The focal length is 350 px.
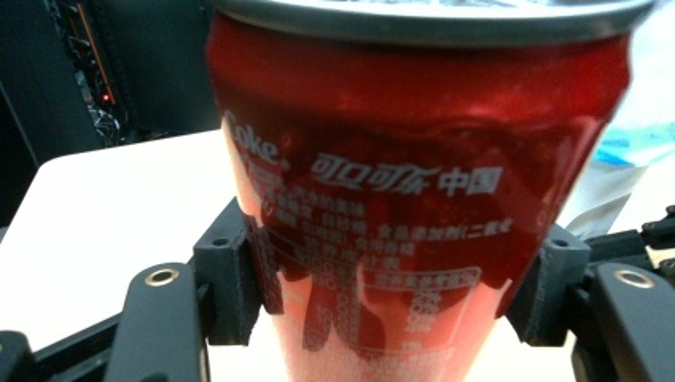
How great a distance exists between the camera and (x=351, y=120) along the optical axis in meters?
0.042

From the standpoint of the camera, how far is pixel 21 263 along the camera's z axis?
29.2cm

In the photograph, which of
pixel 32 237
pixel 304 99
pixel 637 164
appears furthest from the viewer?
pixel 32 237

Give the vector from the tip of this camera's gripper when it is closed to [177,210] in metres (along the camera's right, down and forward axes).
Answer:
(-0.175, 0.013, 0.242)

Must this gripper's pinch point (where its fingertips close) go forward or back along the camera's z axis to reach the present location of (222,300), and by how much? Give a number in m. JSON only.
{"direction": "back", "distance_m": 0.040}

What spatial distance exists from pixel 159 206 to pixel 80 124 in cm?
113.4

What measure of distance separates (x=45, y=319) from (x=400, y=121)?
12.41 inches

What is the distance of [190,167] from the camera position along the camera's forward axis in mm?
430

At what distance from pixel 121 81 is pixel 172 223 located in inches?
65.30

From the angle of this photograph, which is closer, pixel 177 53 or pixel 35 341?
pixel 35 341

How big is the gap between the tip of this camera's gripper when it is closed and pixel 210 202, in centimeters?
29.3

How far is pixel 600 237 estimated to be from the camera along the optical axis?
0.875 feet

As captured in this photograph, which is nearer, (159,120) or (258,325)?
(258,325)

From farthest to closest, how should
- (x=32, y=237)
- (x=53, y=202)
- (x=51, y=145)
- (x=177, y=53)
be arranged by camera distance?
(x=177, y=53) → (x=51, y=145) → (x=53, y=202) → (x=32, y=237)

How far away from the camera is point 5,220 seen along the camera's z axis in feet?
3.761

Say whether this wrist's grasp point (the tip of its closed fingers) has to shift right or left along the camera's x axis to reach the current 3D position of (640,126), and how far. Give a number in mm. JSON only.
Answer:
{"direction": "right", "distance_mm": 148}

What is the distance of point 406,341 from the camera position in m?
0.066

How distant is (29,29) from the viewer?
3.305ft

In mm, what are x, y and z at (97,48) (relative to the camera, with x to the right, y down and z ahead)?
(-1064, -634, 1519)

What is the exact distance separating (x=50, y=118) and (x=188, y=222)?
3.668ft

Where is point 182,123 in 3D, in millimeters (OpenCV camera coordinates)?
(-785, -344, 1738)

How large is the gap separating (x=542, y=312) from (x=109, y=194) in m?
0.427

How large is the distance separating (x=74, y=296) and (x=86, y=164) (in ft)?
0.777

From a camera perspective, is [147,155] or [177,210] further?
[147,155]

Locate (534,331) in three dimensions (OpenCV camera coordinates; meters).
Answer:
(0.043, 0.031, 0.076)

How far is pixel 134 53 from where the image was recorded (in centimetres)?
156.1

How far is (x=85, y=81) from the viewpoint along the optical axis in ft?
4.878
